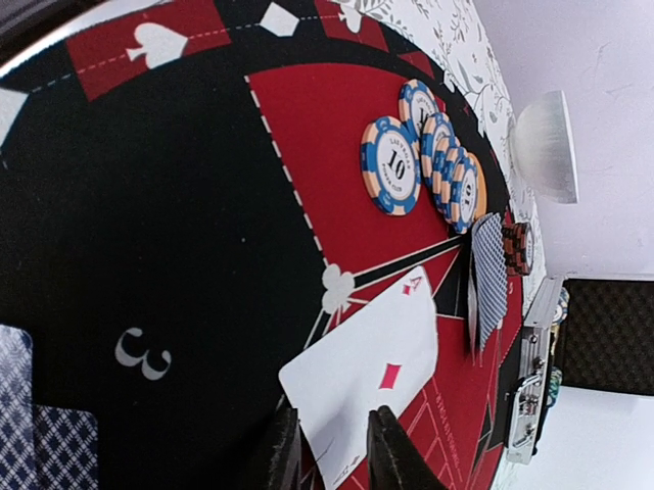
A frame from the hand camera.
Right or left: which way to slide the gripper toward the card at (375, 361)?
Right
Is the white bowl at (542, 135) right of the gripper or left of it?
Right
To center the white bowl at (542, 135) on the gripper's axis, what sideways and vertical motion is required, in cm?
Right: 19.0 cm and up: 6.3 cm
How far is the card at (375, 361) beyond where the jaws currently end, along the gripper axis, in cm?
3.2 cm
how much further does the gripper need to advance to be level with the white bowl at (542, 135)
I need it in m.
0.214 m
